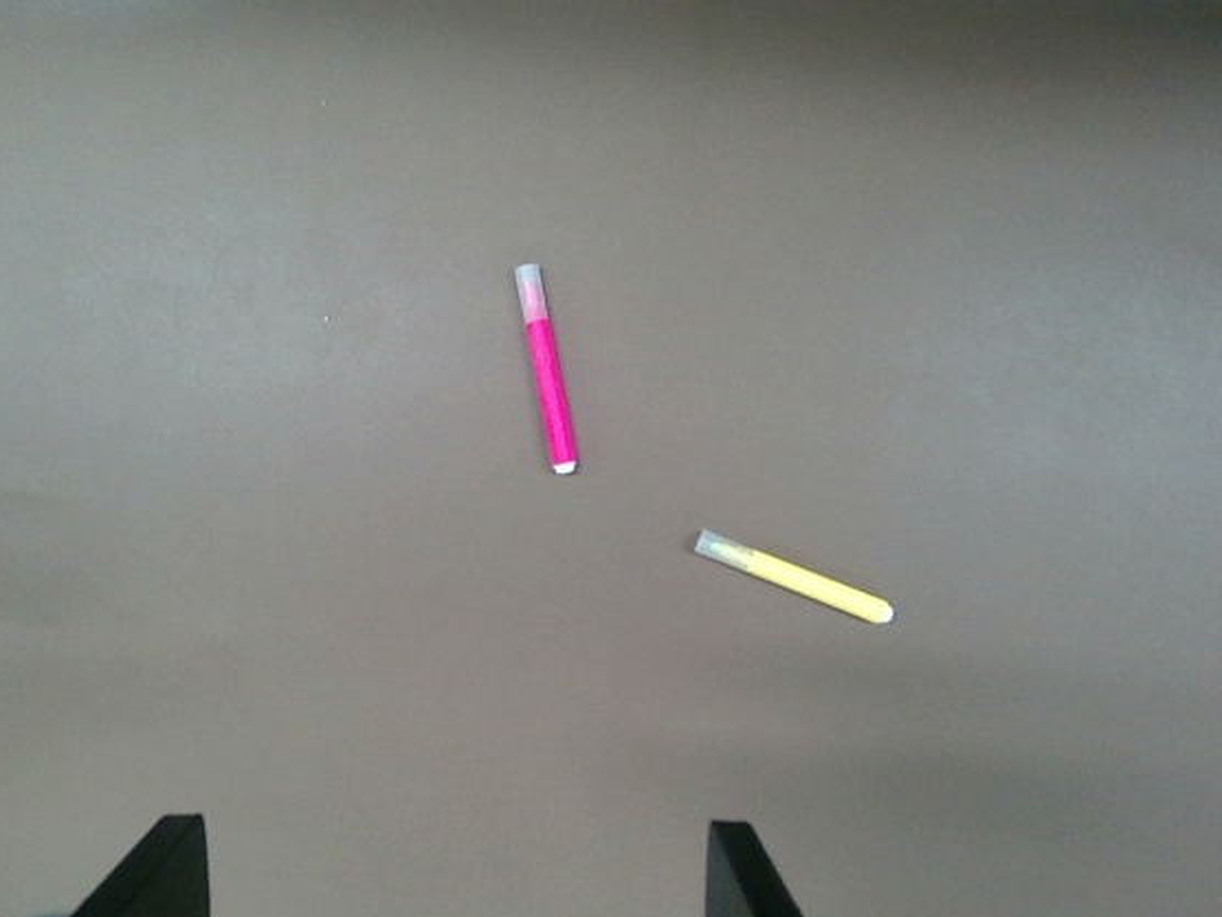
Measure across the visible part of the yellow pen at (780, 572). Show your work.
True size ≈ 13.4 cm
Edges: (697, 539), (891, 617)
Apparent size = √((891 − 697)² + (617 − 539)²) = 209 px
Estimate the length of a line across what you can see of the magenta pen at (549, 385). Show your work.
True size ≈ 13.5 cm
Edges: (525, 264), (567, 473)
Apparent size = √((567 − 525)² + (473 − 264)²) = 213 px
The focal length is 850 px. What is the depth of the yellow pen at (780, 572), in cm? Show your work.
Depth = focal length × true size / apparent size = 850 × 13.4 / 209 = 54.5 cm
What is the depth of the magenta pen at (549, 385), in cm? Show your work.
Depth = focal length × true size / apparent size = 850 × 13.5 / 213 = 53.9 cm
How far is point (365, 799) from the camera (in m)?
0.590
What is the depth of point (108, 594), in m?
0.588
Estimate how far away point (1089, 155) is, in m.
0.515
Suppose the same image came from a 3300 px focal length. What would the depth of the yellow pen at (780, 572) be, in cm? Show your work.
Depth = focal length × true size / apparent size = 3300 × 13.4 / 209 = 211.6 cm
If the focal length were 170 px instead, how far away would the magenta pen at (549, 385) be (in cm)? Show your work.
Depth = focal length × true size / apparent size = 170 × 13.5 / 213 = 10.8 cm
